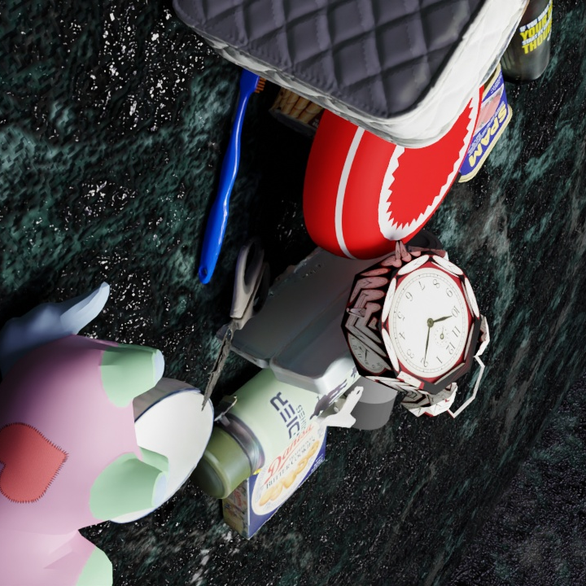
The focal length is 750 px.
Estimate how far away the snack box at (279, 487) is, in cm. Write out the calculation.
Opposite edges: (326, 428), (229, 525)
Physical span across the line of sight ~ 15.5 cm
Span in the image = sqrt((326 - 229)**2 + (525 - 428)**2) = 137 px
Depth = focal length * physical span / span in the image = 750 * 15.5 / 137 = 84.9 cm
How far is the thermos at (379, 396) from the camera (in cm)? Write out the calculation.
Opposite edges: (426, 230), (364, 429)
Physical span across the line of sight ~ 24.6 cm
Span in the image = sqrt((426 - 364)**2 + (429 - 230)**2) = 208 px
Depth = focal length * physical span / span in the image = 750 * 24.6 / 208 = 88.7 cm
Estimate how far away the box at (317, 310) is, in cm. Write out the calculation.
Opposite edges: (326, 251), (282, 382)
Physical span across the line of sight ~ 12.8 cm
Span in the image = sqrt((326 - 282)**2 + (382 - 251)**2) = 138 px
Depth = focal length * physical span / span in the image = 750 * 12.8 / 138 = 69.6 cm
